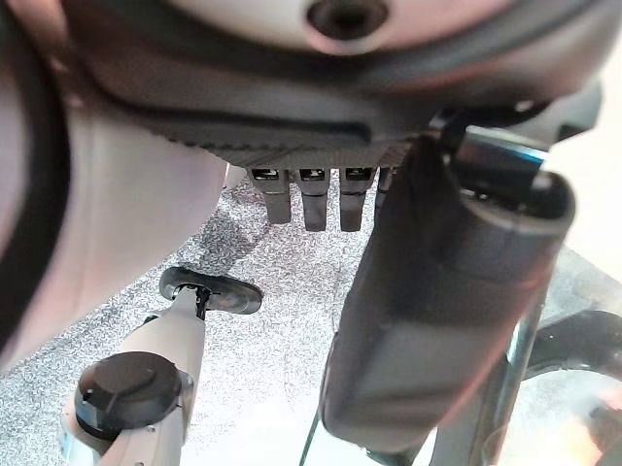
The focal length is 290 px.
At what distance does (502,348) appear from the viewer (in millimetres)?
65

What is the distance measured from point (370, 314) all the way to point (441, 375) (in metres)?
0.02

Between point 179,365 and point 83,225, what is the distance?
0.33 metres

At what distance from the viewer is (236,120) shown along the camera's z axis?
0.200ft

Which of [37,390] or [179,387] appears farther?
[37,390]

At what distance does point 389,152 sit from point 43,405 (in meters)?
0.90

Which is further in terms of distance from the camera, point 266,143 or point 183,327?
point 183,327

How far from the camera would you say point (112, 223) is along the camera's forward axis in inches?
2.85

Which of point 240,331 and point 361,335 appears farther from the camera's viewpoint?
point 240,331

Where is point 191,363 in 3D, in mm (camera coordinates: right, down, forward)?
(-164, 145, 359)

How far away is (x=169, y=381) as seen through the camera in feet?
0.93

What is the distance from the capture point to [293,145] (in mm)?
72

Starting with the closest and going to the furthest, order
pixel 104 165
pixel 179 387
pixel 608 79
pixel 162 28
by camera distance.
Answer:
pixel 162 28 < pixel 104 165 < pixel 608 79 < pixel 179 387

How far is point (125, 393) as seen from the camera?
25.8 cm

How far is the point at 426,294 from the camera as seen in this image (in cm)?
6.0

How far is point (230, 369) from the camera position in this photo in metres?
0.66

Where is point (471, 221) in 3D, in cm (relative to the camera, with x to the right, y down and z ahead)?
(2.5, -0.4, 5.1)

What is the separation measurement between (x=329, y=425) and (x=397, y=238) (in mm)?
61

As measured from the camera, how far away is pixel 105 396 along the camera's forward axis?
0.827ft

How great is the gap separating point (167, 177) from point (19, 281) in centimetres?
3.8

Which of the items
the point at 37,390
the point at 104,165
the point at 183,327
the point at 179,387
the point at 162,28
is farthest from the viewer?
the point at 37,390

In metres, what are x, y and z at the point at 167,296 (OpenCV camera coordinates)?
(-0.306, 0.100, 0.566)
